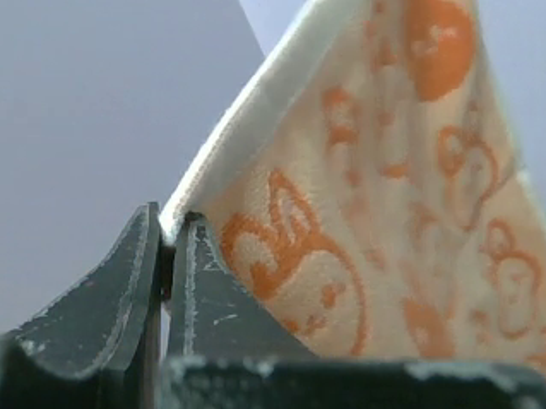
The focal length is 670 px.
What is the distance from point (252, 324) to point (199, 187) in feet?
0.206

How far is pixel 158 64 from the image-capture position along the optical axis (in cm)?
73.1

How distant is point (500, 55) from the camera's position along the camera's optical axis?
77.1 centimetres

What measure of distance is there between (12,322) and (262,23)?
51.5 centimetres

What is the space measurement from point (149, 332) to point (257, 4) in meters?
0.853

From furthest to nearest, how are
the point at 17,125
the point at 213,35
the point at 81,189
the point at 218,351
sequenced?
the point at 213,35, the point at 81,189, the point at 17,125, the point at 218,351

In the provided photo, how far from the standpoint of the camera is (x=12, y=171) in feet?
2.003

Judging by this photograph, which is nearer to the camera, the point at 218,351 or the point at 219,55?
the point at 218,351

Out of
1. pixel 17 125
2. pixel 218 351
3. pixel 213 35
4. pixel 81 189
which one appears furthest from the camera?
pixel 213 35

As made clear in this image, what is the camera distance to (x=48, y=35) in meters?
0.625

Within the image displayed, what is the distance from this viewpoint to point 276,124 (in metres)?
0.182

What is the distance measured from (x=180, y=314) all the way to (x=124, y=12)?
0.658 m

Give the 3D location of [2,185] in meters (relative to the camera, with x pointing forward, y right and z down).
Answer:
(0.604, -0.252, -0.017)

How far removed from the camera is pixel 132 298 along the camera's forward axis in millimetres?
95

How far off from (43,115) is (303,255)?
0.509 meters

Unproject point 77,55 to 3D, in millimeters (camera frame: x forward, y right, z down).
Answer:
(654, -198, -151)

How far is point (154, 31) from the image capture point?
724 millimetres

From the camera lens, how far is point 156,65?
2.391 ft

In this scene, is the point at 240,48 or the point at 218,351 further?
the point at 240,48

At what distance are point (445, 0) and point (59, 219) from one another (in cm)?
46.8

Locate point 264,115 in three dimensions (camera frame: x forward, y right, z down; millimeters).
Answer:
(175, -2, -23)

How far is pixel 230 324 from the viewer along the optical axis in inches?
3.42
